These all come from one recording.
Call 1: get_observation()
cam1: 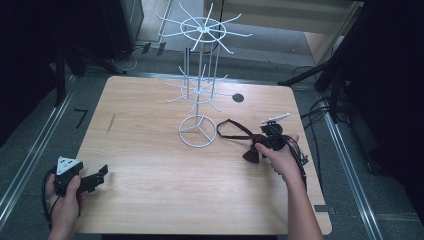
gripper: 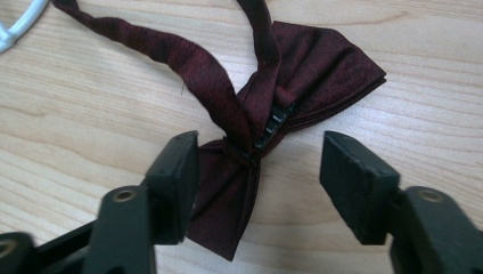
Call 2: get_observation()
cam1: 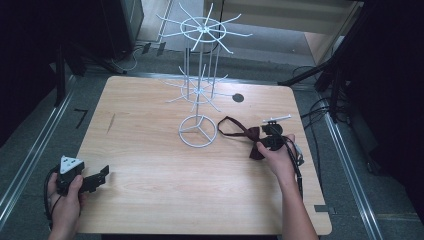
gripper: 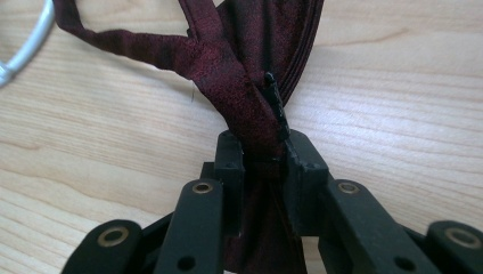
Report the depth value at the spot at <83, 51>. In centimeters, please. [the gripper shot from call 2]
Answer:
approximately 14.6 cm
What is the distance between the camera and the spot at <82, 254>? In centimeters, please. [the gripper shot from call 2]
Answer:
approximately 5.1 cm
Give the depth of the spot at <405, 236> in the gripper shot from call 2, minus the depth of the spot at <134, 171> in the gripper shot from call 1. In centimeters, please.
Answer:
-8.6 cm
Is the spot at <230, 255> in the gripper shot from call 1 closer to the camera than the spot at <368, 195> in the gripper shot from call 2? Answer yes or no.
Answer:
no
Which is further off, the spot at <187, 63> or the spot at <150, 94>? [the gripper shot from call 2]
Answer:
the spot at <150, 94>
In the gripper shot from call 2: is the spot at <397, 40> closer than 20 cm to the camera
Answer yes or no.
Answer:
yes
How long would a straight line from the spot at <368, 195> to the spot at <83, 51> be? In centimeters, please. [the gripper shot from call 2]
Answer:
approximately 16.4 cm
